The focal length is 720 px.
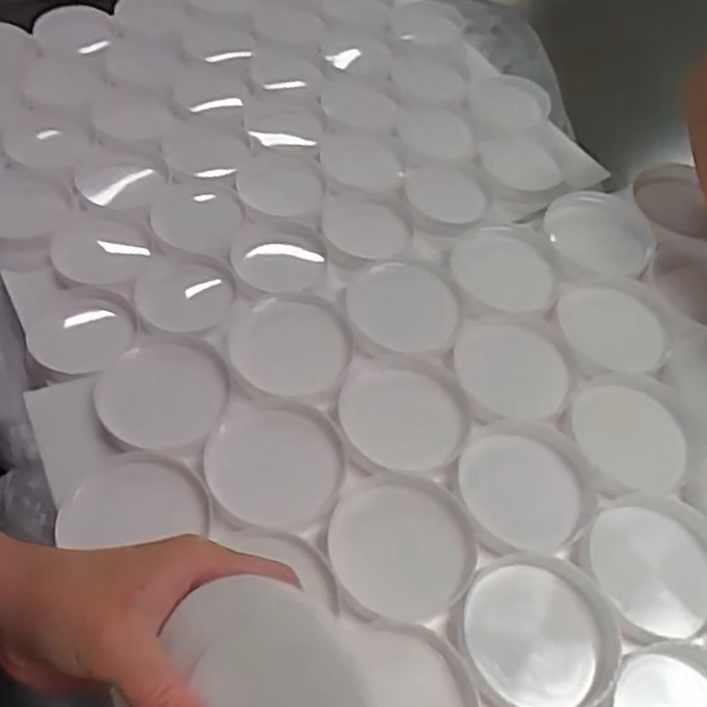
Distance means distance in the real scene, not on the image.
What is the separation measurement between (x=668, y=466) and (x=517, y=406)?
9.1 cm

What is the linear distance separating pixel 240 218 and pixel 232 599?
0.41 meters

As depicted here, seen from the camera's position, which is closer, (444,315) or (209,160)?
(444,315)

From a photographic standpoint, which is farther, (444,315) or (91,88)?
(91,88)

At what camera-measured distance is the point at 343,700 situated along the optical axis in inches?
9.41

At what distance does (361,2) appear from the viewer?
2.663ft

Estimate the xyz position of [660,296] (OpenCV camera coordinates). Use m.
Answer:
(0.204, -0.038, 0.480)

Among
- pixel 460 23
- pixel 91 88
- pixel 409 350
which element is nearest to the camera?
pixel 409 350

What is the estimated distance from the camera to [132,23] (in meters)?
0.73

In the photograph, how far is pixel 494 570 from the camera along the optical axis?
38.5 centimetres

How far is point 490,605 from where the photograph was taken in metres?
0.38

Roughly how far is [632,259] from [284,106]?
1.176 ft

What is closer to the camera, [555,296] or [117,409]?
[117,409]

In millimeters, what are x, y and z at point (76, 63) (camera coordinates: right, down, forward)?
(-270, -282, 699)

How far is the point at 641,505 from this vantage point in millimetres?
409

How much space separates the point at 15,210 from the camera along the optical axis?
588 millimetres

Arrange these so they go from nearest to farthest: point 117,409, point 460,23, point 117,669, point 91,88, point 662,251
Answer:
point 117,669 < point 117,409 < point 662,251 < point 91,88 < point 460,23

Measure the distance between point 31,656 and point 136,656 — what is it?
0.04 m

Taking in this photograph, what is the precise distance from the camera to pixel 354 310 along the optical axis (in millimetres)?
464

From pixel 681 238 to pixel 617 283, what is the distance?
78 mm

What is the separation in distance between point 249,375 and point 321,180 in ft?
0.89

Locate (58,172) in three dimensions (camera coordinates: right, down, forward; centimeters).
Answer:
(-25.0, -15.4, 60.5)

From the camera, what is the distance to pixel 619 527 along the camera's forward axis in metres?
0.41
